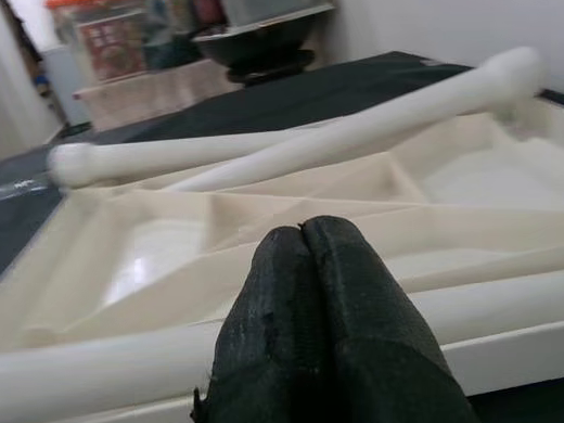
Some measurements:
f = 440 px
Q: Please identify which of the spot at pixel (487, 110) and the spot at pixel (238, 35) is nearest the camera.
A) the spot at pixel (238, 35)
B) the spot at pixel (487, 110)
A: B)
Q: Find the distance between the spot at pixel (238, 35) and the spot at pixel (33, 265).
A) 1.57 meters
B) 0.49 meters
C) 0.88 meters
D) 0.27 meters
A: C)
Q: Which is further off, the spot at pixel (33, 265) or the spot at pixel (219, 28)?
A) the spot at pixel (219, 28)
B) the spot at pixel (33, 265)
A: A)
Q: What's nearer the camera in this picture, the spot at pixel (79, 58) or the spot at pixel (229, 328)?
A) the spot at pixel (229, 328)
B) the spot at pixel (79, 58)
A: A)
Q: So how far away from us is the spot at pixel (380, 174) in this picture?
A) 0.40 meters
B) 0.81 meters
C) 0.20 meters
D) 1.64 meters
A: A)
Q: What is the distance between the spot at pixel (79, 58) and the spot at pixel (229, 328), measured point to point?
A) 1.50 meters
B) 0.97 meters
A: A)
